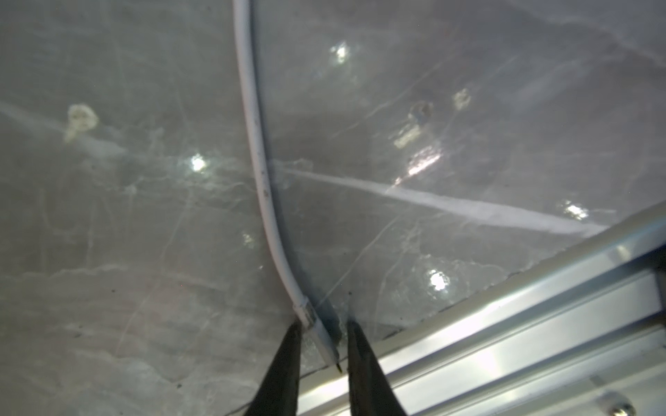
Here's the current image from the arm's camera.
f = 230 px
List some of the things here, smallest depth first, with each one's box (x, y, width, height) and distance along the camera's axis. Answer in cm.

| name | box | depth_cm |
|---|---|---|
| aluminum profile rail | [298, 203, 368, 212] | 9.1 |
| white cable | [233, 0, 105, 365] | 9.3 |

